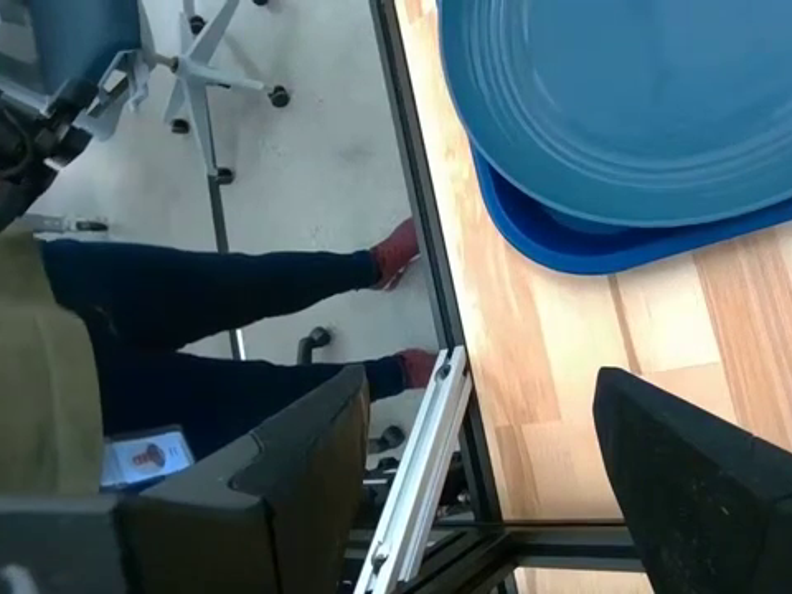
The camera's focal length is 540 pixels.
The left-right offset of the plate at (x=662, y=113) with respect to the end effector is 10.2 cm to the right.
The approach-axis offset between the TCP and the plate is 19.0 cm.
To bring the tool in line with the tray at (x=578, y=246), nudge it right.
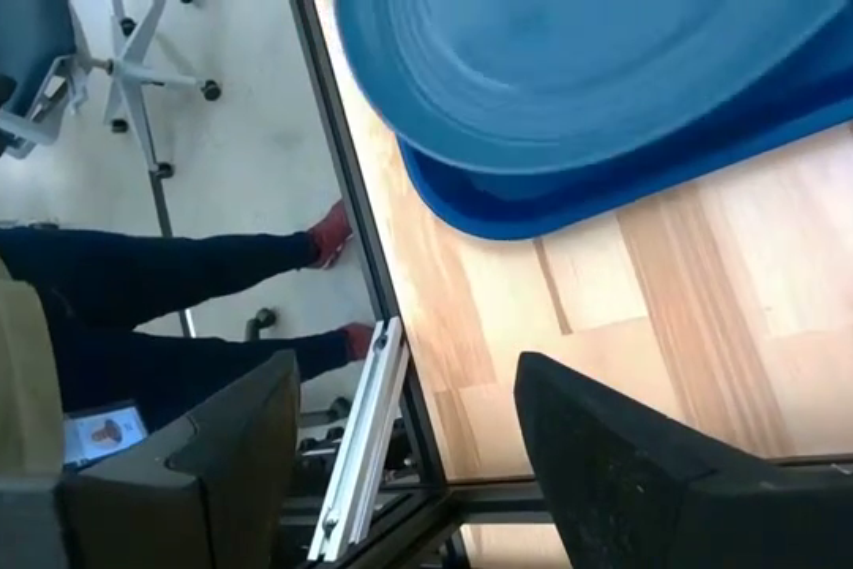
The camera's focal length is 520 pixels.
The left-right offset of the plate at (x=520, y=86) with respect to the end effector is 7.4 cm to the right.
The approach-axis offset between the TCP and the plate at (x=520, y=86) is 20.8 cm.
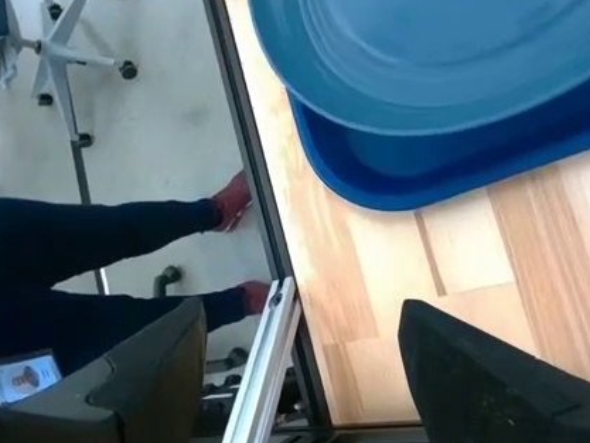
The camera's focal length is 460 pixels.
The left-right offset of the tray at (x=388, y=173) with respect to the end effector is 6.8 cm to the right.
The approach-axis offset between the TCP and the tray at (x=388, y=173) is 19.6 cm.
